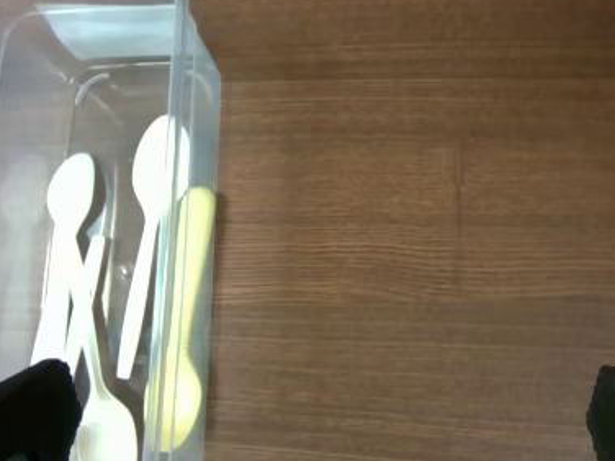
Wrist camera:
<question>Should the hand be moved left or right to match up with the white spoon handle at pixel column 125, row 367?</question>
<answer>left</answer>
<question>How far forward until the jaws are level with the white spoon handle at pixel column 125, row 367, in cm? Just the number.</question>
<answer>18.5</answer>
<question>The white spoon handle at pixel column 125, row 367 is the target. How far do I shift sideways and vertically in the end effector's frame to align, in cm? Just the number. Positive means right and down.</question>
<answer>(-13.1, 16.6)</answer>
